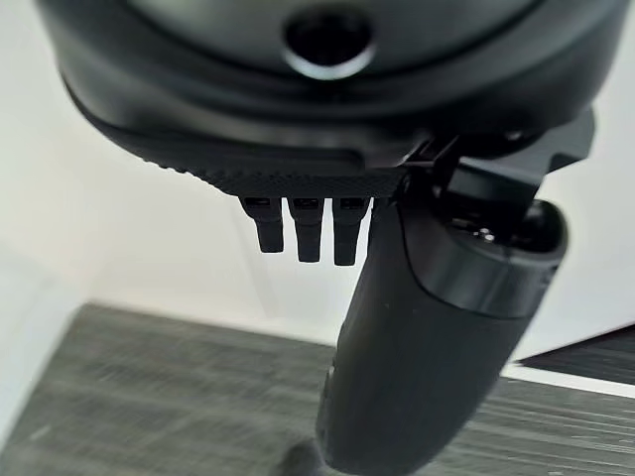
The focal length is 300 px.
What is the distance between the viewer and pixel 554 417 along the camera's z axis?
24.00 inches

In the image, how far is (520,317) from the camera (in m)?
0.056

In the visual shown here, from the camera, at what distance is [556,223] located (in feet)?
0.185

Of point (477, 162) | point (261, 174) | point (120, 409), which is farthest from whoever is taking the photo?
point (120, 409)

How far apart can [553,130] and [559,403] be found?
0.785 metres

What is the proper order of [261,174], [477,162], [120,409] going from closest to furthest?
[477,162], [261,174], [120,409]

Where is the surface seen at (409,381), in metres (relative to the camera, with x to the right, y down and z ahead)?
(0.017, 0.029, 0.067)

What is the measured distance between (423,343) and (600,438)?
833mm

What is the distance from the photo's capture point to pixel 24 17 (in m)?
0.162

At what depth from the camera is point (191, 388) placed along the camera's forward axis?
0.571 m

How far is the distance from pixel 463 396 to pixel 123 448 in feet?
2.216

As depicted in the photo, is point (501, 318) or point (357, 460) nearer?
point (501, 318)

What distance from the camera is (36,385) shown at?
0.551 m

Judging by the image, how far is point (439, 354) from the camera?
6.1cm

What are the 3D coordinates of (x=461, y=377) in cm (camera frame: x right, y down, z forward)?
(2.7, 2.7, 6.3)

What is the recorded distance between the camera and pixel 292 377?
593mm

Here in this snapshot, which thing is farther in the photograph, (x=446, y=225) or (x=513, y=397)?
(x=513, y=397)

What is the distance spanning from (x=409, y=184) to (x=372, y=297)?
25 millimetres

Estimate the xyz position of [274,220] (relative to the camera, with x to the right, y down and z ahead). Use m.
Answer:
(-0.026, -0.013, 0.139)

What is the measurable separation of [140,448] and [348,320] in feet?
2.121

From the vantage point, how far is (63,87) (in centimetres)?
20.5

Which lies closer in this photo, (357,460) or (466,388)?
(466,388)

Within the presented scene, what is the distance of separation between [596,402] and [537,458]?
18.7cm
